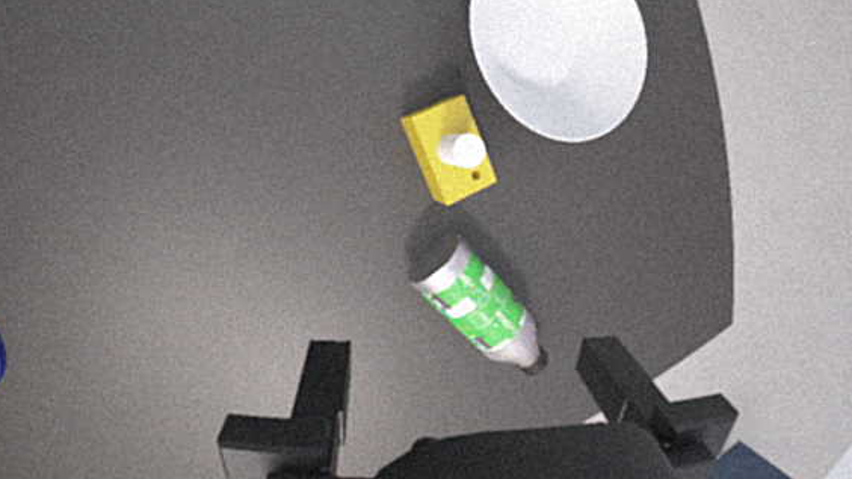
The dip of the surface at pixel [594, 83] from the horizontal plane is 52 deg.
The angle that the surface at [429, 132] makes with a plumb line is 90 deg.
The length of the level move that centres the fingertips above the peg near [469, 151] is 0.095 meters.
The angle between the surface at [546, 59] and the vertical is 90 deg.
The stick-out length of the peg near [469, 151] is 0.037 meters.
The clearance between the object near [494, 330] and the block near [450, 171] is 0.027 meters.
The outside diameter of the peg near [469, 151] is 0.024 meters.
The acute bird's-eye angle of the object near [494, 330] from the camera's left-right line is 47 deg.
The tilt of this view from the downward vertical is 22 deg.
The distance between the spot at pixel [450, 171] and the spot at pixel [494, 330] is 0.138 meters.
